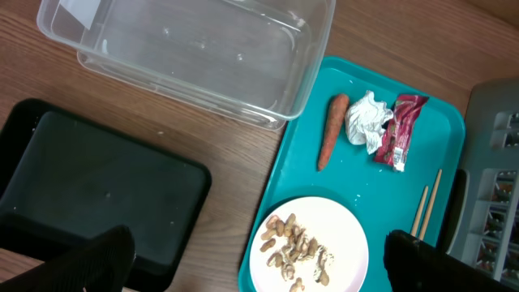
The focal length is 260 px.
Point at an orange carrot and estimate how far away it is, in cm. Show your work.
Location: (339, 104)
Opposite edges: (319, 170), (342, 94)
Size in the image = √((342 - 319)² + (170 - 94)²) = 79 px
True size ≈ 12.4 cm
Distance from the camera = focal length · true size / size in the image = 260 · 12.4 / 79 = 40.8 cm
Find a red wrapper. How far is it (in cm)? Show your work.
Location: (392, 152)
Opposite edges: (388, 164), (412, 95)
Size in the image = √((412 - 388)² + (164 - 95)²) = 73 px
True size ≈ 12.3 cm
Distance from the camera = focal length · true size / size in the image = 260 · 12.3 / 73 = 43.8 cm
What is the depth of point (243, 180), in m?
0.41
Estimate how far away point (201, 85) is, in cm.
40.5
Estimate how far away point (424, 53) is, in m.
0.47
